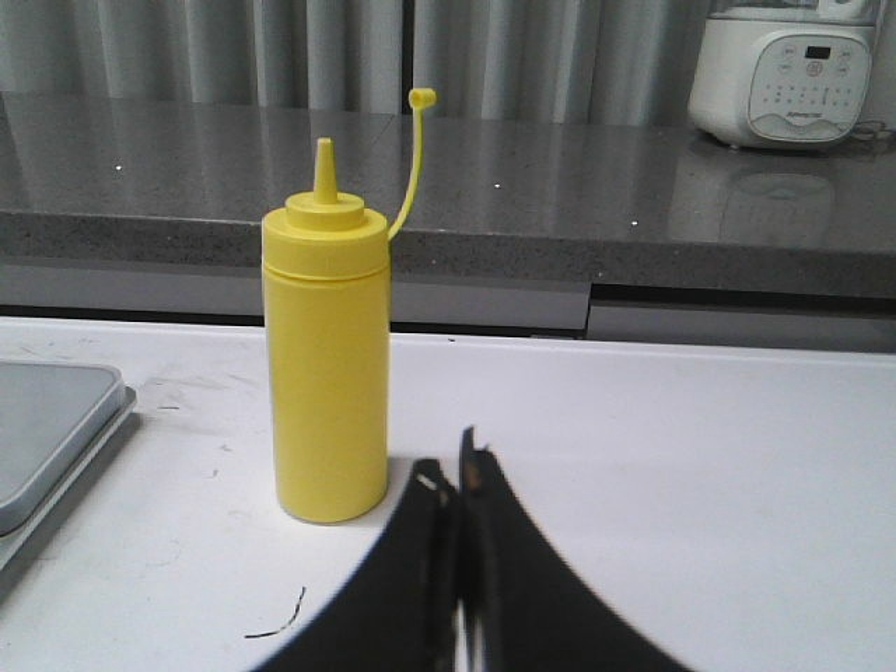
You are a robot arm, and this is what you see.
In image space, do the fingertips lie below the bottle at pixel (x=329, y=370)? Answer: Yes.
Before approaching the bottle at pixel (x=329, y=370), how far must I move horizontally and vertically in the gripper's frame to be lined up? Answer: It's 60 mm left and 70 mm down in the gripper's frame.
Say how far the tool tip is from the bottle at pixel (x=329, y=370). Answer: Something like 228 mm.
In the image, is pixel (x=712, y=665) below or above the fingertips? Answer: In the image, pixel (x=712, y=665) is below the fingertips.
